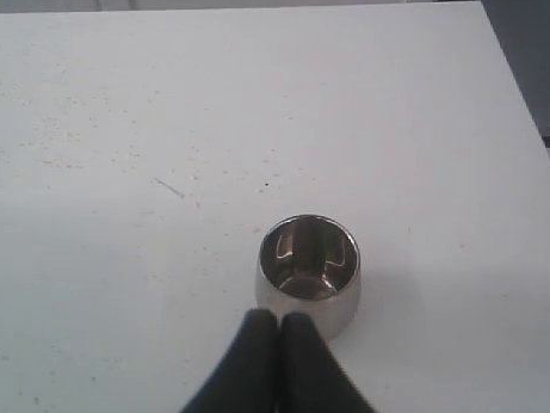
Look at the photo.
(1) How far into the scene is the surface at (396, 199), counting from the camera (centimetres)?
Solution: 50.6 cm
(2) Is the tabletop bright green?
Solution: No, it's white.
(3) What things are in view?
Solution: A shiny metal cup on a white tabletop, with dark gripper fingers at the bottom edge.
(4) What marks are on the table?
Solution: Small scattered specks and scuffs.
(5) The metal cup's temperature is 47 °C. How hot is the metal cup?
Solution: The metal cup is at 47 °C.
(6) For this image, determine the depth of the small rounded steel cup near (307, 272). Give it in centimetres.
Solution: 44.3 cm
